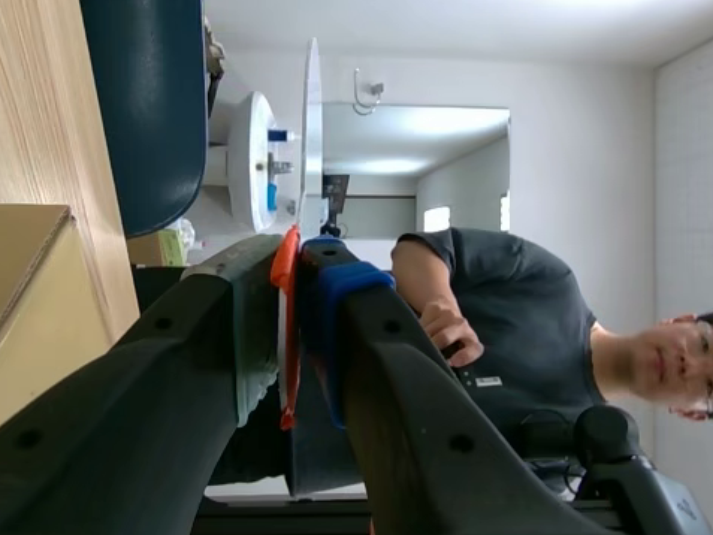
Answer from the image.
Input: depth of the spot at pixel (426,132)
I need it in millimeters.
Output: 2783
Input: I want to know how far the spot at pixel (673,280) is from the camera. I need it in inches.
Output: 98.3
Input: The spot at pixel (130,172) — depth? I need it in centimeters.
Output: 53.5
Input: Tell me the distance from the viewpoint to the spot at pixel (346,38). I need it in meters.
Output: 2.342
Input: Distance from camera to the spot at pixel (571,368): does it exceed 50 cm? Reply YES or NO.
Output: YES
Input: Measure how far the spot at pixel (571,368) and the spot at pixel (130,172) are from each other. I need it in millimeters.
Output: 881
